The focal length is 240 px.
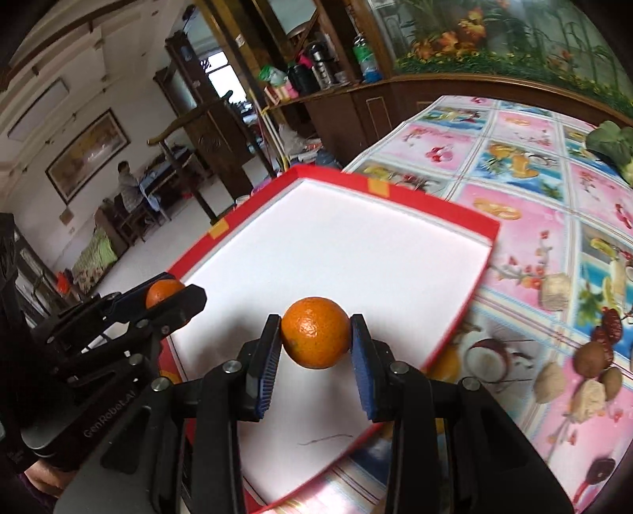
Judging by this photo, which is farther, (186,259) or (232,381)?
(186,259)

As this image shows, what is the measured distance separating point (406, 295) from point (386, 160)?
8.63 inches

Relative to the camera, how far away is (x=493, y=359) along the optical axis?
113 mm

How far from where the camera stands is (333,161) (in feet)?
5.18

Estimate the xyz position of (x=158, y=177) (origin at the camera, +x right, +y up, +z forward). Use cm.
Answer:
(-227.9, 121.6, 288.7)

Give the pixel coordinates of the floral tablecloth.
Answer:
(526,166)

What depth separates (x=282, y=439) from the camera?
0.13 metres

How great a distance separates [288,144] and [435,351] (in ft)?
6.36

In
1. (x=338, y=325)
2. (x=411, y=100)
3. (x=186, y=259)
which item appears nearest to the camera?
(x=338, y=325)

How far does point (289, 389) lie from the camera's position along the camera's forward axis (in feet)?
0.49

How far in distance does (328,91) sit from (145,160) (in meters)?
4.06

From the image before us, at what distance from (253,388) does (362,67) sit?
1.55 meters

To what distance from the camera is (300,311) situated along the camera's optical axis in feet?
0.35

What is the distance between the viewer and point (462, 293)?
149mm

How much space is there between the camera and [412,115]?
114.3 centimetres

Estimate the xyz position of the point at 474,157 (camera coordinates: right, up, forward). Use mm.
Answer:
(217, 140, 255)

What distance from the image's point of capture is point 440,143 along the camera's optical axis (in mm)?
303

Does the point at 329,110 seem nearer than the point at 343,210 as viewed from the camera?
No
